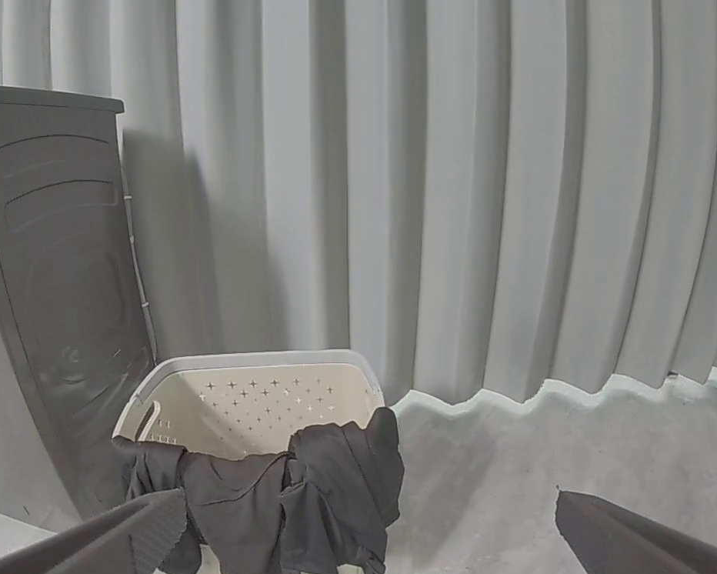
How far off is pixel 684,452 from whoever took this picture, in centimeters? No need to be exact.

84 centimeters.

Camera distance of pixel 398,363, in centimeters? No need to be exact.

107 centimeters.

how far pixel 398,363 from pixel 403,212
Answer in centimeters. No need to be exact.

41 centimeters.

What's the camera-distance offset of pixel 630,405 beyond pixel 321,568, in centimeters? No need to be exact.

60 centimeters.

